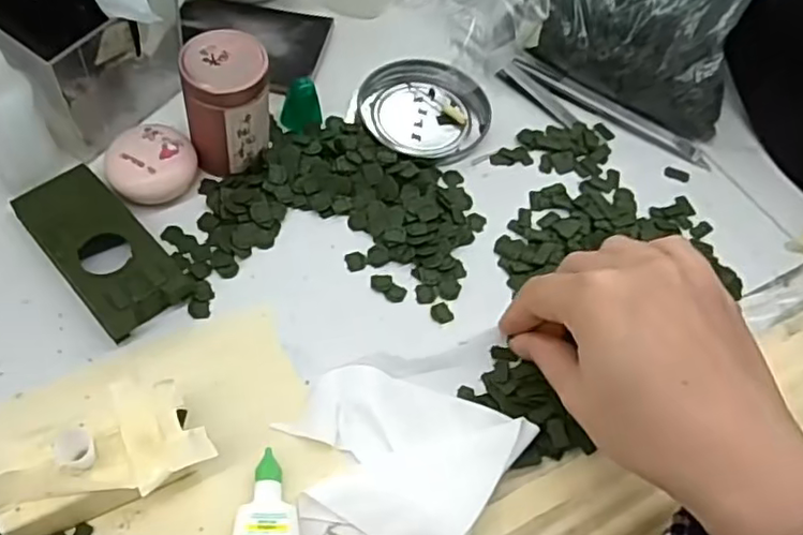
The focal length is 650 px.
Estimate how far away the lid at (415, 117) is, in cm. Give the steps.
Edge pixels: (354, 112), (491, 112)
True size: about 8.4 cm
Apparent size = 491 - 354 = 137 px
Depth = focal length * true size / apparent size = 650 * 8.4 / 137 = 39.9 cm
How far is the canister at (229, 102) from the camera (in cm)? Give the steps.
Edge pixels: (222, 29), (224, 176)
True size: about 7.9 cm
Apparent size = sqrt((224 - 222)^2 + (176 - 29)^2) = 147 px
Depth = focal length * true size / apparent size = 650 * 7.9 / 147 = 34.9 cm
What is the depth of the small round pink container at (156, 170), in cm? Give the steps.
Edge pixels: (103, 165), (198, 165)
True size: about 5.2 cm
Apparent size = 198 - 103 = 95 px
Depth = focal length * true size / apparent size = 650 * 5.2 / 95 = 35.6 cm
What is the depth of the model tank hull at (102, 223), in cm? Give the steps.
Edge pixels: (48, 180), (155, 316)
True size: about 8.9 cm
Apparent size = sqrt((155 - 48)^2 + (316 - 180)^2) = 173 px
Depth = focal length * true size / apparent size = 650 * 8.9 / 173 = 33.4 cm
